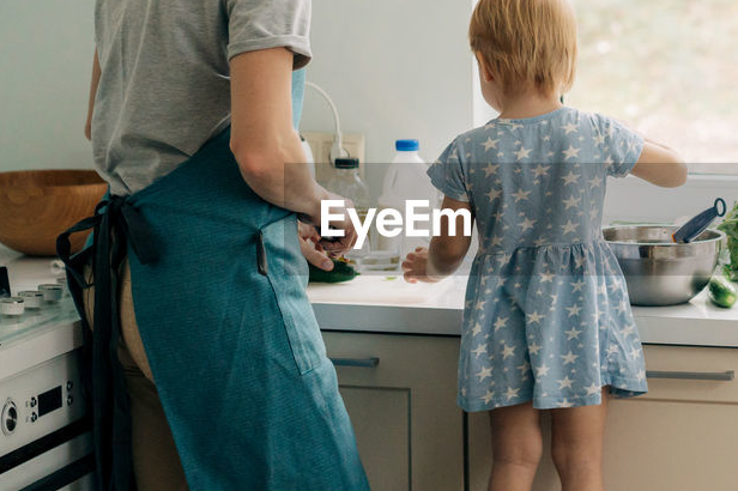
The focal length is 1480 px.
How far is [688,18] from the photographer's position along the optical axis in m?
2.66

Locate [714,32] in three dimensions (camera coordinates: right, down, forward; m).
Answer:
(0.63, -0.39, 2.65)

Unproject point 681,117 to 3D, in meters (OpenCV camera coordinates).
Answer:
(0.58, -0.24, 2.69)

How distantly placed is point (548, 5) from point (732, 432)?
681 mm

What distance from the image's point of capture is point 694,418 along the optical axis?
7.04ft

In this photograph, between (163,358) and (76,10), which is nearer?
(163,358)

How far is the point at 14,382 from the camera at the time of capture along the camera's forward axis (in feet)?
6.41

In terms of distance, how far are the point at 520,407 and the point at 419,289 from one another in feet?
1.11

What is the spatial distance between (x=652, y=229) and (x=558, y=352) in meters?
0.47

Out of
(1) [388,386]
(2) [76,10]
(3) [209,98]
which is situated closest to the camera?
(3) [209,98]

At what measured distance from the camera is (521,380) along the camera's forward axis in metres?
2.06

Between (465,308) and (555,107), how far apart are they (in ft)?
1.04

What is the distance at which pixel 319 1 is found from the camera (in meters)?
2.68

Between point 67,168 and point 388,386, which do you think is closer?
point 388,386

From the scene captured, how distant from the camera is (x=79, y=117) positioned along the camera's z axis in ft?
9.24

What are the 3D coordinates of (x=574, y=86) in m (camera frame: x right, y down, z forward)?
(0.39, -0.30, 2.78)

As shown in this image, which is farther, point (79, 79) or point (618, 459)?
point (79, 79)

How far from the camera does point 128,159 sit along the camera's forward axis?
76.4 inches

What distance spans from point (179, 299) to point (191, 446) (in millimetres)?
194

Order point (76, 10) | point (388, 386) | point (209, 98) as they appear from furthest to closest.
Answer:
point (76, 10)
point (388, 386)
point (209, 98)

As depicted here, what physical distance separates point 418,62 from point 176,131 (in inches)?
32.8

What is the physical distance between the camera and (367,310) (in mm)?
2287

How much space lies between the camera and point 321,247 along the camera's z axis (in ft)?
6.94
